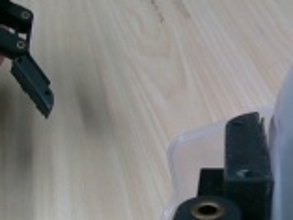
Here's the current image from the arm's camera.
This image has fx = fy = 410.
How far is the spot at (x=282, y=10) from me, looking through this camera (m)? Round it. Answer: 0.39 m
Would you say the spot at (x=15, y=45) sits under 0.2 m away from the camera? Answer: No
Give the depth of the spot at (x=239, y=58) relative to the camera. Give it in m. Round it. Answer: 0.35 m
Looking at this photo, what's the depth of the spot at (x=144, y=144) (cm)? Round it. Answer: 31 cm
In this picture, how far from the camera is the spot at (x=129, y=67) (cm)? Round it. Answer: 38 cm
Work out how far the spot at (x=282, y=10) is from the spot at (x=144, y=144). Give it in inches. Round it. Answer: 8 in
